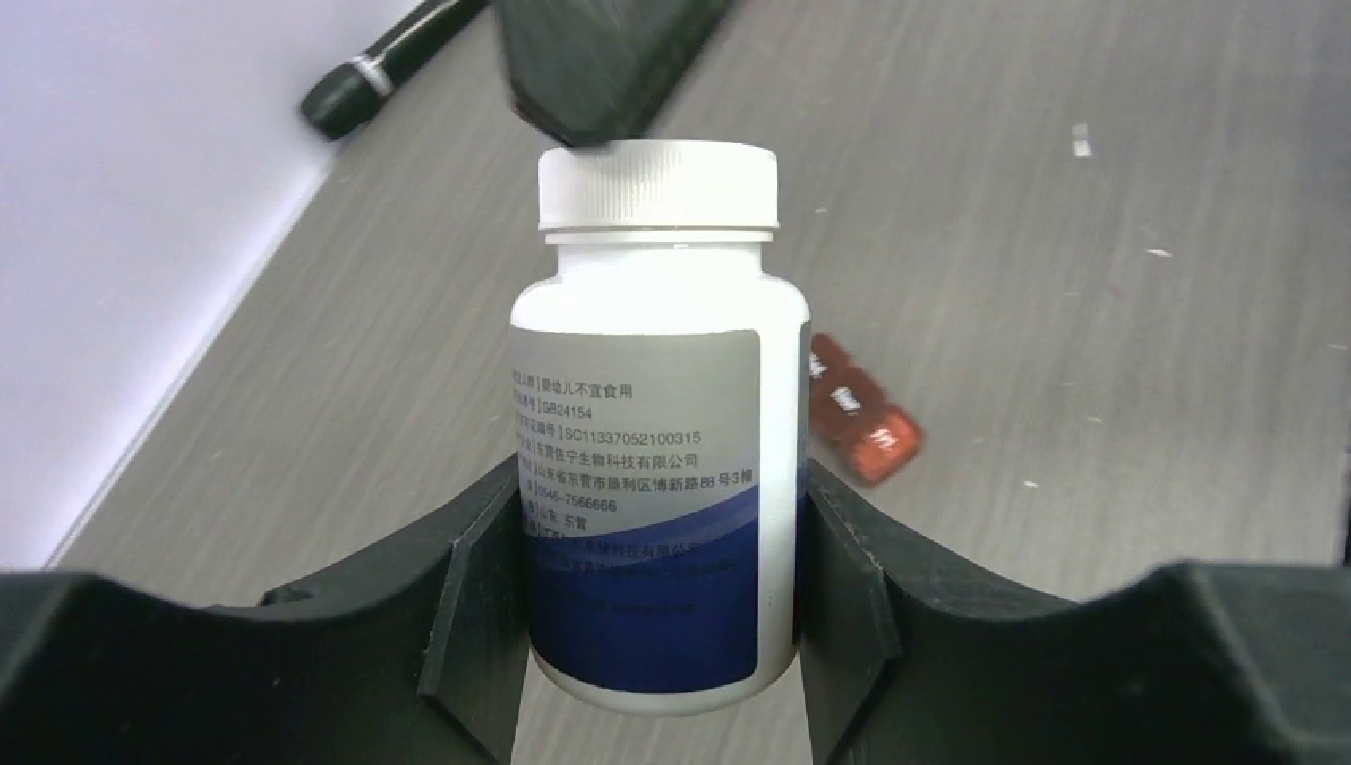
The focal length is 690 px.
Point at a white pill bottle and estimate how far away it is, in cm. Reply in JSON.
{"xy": [658, 335], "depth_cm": 9.4}
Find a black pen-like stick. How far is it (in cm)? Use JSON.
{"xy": [340, 104], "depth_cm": 56.7}
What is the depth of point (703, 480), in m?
0.099
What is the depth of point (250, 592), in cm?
43.4
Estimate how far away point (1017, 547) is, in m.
0.344
